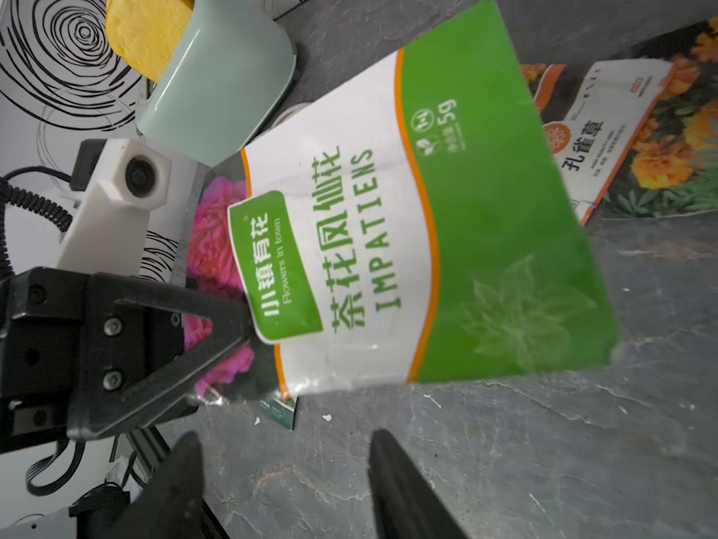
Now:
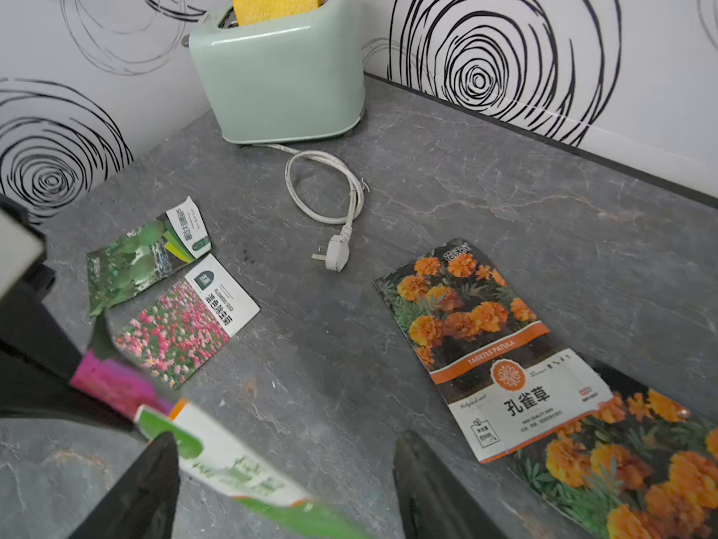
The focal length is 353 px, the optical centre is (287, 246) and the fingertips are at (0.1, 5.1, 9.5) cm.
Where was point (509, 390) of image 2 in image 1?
[560, 151]
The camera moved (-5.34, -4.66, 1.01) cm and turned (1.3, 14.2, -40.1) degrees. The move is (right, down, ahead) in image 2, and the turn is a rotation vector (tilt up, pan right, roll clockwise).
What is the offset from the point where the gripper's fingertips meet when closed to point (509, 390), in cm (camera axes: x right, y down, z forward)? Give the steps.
In image 1: (560, 151)
Lens distortion: small, but non-square pixels can throw off triangulation
Depth by eye ≈ 28.2 cm
Right of the camera ≈ 17.8 cm
Down from the camera ≈ 10.8 cm
From the fingertips = (right, down, depth) - fingertips = (17.8, 10.8, 28.2) - (0.1, 5.1, 9.5) = (17.7, 5.7, 18.7) cm
Is that point where the fingertips would close? no
